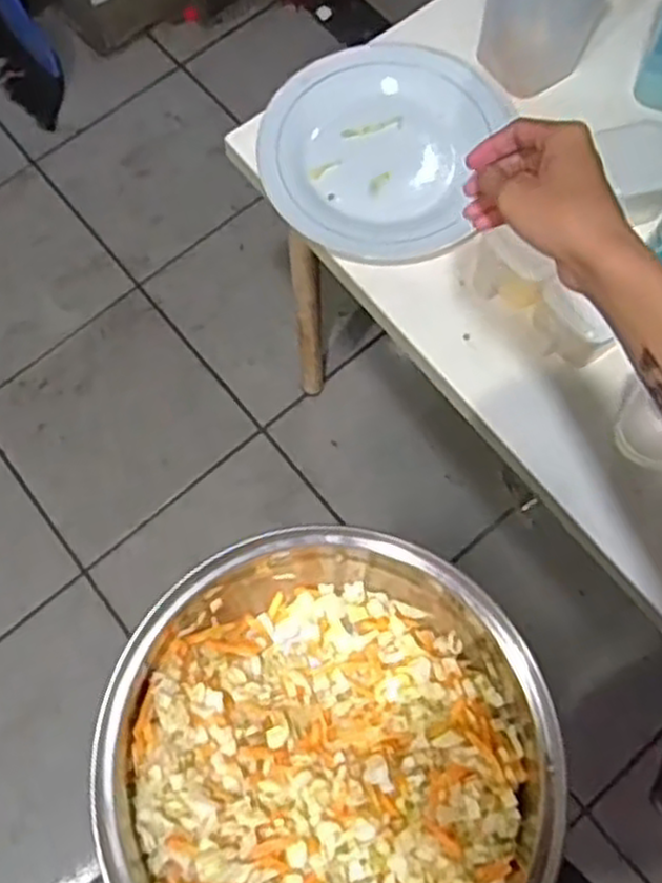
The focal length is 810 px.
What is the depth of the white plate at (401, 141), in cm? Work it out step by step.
Opposite edges: (260, 118), (514, 118)
Real span ≈ 27.0 cm
Apparent span = 514 - 260 = 254 px
Distance from the camera = focal length × real span / apparent span = 810 × 27.0 / 254 = 86.1 cm
